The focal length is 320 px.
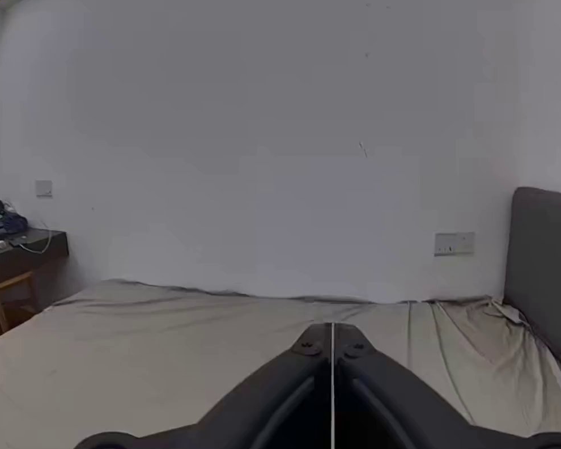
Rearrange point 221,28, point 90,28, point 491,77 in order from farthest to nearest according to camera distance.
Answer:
point 90,28
point 221,28
point 491,77

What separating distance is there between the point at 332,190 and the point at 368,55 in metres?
0.57

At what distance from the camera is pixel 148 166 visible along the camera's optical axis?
4.690 feet

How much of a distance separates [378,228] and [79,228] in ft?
5.13

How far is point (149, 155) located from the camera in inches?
55.77

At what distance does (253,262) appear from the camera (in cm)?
140.7

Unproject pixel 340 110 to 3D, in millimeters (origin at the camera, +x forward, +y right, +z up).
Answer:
(1196, 229, 449)

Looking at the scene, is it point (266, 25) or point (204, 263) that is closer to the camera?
point (266, 25)

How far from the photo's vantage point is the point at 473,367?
0.78 metres

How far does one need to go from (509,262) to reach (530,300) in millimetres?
240

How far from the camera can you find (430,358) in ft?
2.86

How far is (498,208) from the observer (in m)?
1.13

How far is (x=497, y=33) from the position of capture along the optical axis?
3.193 feet

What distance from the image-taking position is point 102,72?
1.40m

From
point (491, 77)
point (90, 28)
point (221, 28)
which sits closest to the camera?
point (491, 77)

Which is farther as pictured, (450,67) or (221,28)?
(221,28)

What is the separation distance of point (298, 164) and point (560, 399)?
3.968 ft

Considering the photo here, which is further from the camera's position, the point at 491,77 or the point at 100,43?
the point at 100,43

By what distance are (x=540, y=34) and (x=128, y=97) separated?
181.7 centimetres

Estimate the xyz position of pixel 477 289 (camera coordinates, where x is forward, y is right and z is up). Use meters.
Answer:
(1.217, 0.849, -0.307)

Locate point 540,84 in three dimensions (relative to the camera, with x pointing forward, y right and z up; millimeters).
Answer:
(850, 961, 516)

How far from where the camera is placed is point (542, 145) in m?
0.90

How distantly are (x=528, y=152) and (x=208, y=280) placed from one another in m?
1.51
